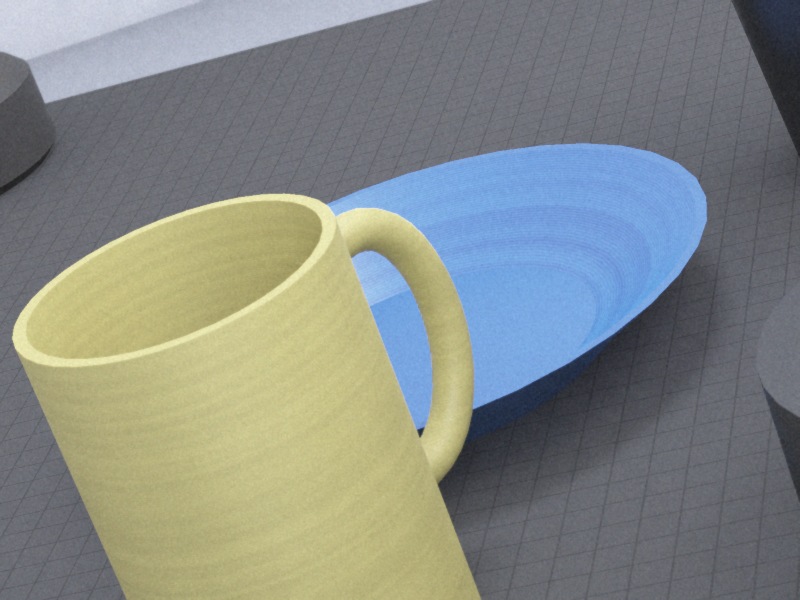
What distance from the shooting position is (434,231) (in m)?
0.79

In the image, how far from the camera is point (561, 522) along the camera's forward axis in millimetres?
639

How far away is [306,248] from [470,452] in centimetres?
10.9

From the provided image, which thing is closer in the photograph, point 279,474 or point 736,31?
point 279,474

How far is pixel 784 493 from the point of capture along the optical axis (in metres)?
0.62

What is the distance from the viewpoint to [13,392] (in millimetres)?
821

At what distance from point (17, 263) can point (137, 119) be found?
0.12 meters

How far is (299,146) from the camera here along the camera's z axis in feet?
3.06

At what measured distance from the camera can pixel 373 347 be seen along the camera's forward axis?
0.57 meters

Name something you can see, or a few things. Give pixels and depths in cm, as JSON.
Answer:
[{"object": "mug", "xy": [255, 406], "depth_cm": 55.0}]

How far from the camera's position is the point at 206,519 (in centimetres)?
55.8

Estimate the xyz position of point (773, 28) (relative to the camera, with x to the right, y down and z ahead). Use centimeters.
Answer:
(10.2, -7.4, 74.2)

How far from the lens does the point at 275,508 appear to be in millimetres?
558

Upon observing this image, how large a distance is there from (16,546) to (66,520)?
0.01 metres

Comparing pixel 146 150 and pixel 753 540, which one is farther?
pixel 146 150

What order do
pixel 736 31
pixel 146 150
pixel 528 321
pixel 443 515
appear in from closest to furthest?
1. pixel 443 515
2. pixel 528 321
3. pixel 736 31
4. pixel 146 150

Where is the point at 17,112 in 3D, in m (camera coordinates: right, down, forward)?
(-0.140, -0.068, 0.992)

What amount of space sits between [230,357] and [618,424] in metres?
0.16
